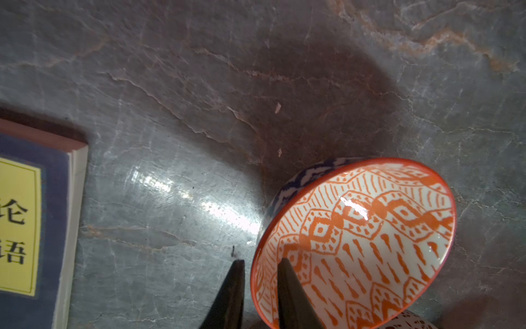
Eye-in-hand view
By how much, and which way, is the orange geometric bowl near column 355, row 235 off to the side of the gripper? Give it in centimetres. Right 7 centimetres.
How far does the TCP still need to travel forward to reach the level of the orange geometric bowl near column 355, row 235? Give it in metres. 0.04 metres.
